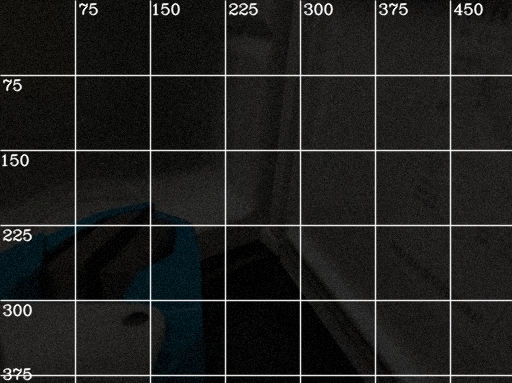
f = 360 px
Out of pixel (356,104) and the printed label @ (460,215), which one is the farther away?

Pixel (356,104).

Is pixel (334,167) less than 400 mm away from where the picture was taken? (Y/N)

Y.

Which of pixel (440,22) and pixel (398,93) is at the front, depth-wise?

Pixel (440,22).

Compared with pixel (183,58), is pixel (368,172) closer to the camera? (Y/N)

Y.

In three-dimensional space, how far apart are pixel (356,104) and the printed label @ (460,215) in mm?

83 mm.

